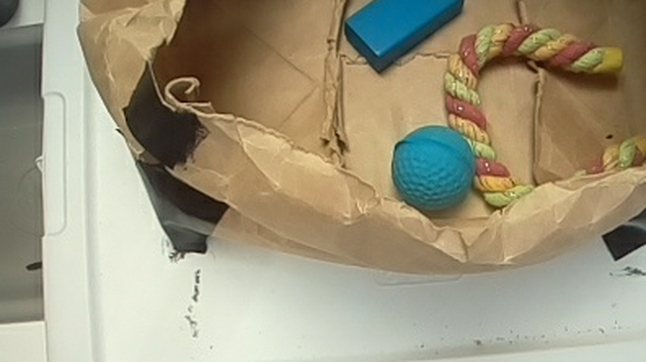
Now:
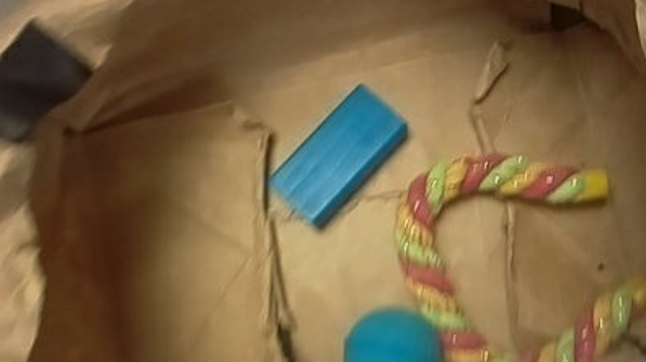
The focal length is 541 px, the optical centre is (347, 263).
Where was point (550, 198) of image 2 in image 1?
[574, 65]
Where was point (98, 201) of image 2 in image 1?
[192, 27]
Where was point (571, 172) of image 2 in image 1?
[593, 45]
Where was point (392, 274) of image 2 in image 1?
[437, 114]
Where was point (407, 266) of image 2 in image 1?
[451, 105]
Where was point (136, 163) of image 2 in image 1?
[230, 1]
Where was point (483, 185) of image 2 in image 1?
[522, 46]
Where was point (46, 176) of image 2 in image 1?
out of view
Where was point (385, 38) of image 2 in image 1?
out of view
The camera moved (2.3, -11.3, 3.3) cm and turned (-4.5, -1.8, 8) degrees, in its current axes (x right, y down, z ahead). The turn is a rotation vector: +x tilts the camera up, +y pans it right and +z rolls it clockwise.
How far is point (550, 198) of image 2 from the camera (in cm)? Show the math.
In image 1: (574, 65)
Lens distortion: small
With the camera's turn undone = (574, 65) rotated by (4.5, 1.8, -8) degrees = (568, -20)
Shift in y = -20 - 198 = -218 px
Pixels from centre = -20 - 263 = -283 px
Depth = (focal length * move down - pixels from centre * move ahead) / shift = (541 * (-11.3) - (-283) * 3.3) / (-218) = (-6113.3 - (-933.9)) / (-218) = -5179.4 / (-218) = 23.8 cm
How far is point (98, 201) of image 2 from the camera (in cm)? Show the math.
In image 1: (192, 27)
Lens distortion: small
With the camera's turn undone = (192, 27) rotated by (4.5, 1.8, -8) degrees = (170, 1)
Shift in y = 1 - 201 = -200 px
Pixels from centre = 1 - 263 = -262 px
Depth = (focal length * move down - pixels from centre * move ahead) / shift = (541 * (-11.3) - (-262) * 3.3) / (-200) = (-6113.3 - (-864.6)) / (-200) = -5248.7 / (-200) = 26.2 cm
